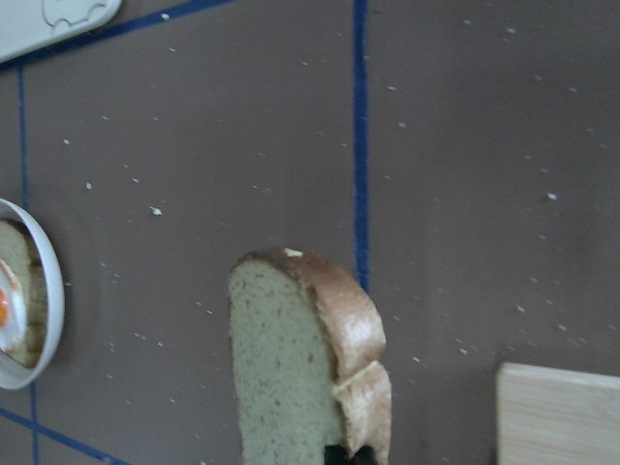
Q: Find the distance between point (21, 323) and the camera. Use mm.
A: 450 mm or so.
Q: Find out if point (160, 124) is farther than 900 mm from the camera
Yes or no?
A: No.
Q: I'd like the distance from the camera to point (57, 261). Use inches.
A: Depth: 18.2 in.
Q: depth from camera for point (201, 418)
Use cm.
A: Maybe 37.1 cm.
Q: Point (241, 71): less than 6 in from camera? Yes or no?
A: No.
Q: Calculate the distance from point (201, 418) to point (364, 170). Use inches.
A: It comes to 9.7 in.
